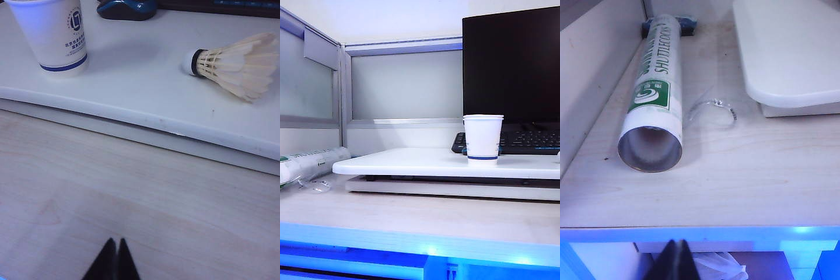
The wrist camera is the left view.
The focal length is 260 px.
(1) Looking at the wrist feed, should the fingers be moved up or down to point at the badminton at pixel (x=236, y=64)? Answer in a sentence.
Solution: The gripper should go up.
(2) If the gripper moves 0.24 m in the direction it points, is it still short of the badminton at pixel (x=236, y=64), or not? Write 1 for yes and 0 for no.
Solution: 0
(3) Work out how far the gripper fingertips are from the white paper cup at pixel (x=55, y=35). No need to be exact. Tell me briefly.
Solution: About 0.23 m.
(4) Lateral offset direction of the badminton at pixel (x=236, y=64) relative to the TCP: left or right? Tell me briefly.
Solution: Right, that's it.
